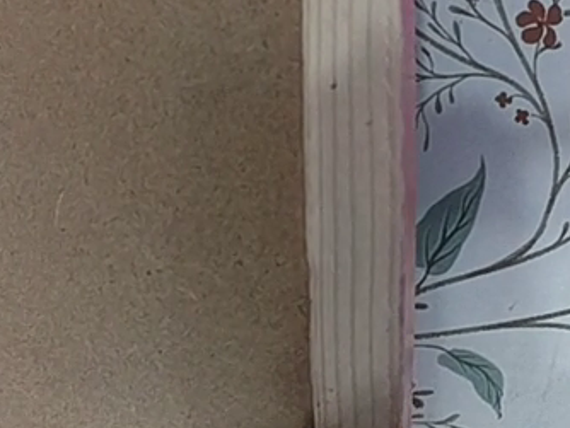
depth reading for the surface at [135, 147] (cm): 13.6
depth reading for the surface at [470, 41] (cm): 14.0
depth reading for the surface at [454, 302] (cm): 15.2
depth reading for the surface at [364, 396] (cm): 8.6
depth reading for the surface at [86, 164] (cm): 13.9
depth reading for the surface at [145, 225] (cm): 13.8
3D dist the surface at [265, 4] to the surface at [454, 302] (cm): 9.1
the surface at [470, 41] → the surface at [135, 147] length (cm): 8.8
